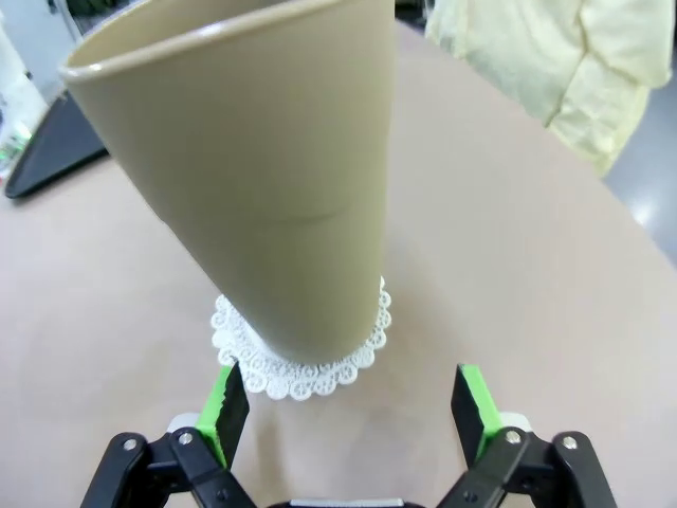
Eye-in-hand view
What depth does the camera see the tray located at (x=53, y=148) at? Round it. 0.38 m.
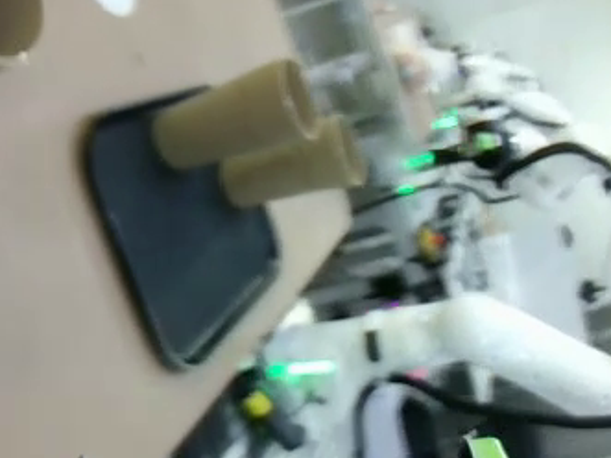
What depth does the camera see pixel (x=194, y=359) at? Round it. 0.65 m.
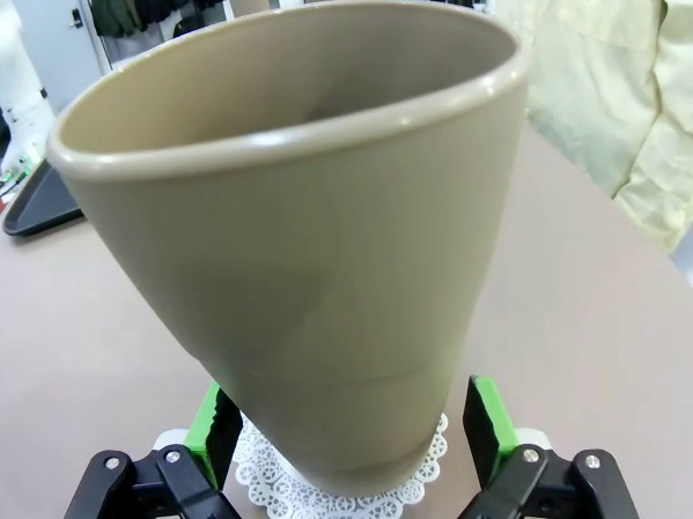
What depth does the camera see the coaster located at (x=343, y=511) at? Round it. 0.15 m.
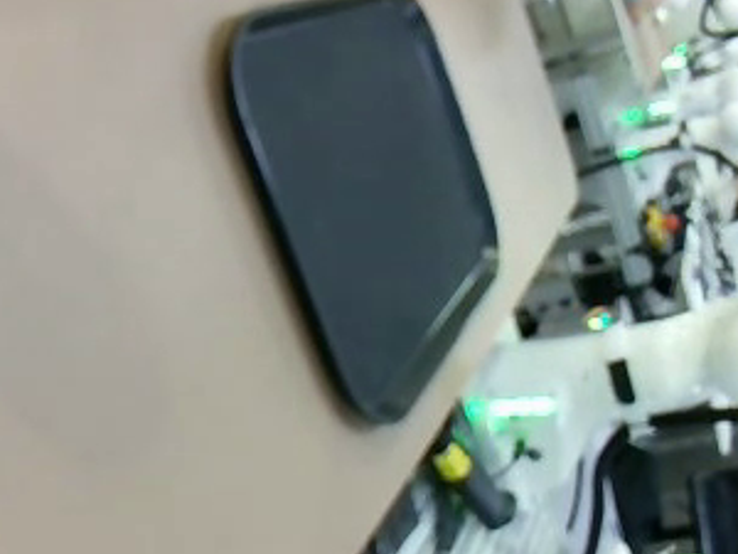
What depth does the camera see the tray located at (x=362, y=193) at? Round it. 0.60 m.
